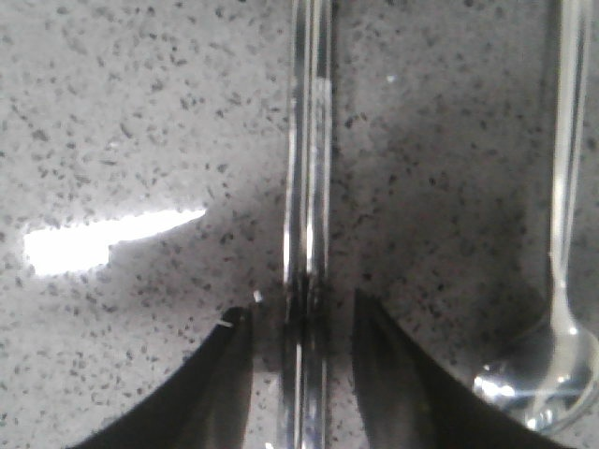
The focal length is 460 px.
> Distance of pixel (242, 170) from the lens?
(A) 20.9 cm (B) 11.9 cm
(B)
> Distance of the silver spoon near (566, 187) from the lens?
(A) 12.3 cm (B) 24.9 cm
(A)
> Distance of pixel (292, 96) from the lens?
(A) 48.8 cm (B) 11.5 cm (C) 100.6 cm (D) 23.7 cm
(B)
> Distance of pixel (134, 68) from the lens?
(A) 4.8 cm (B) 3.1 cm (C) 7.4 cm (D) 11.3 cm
(D)
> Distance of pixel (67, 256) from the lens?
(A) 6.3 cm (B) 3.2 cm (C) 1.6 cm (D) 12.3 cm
(D)
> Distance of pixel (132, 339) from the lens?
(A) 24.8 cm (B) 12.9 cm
(B)
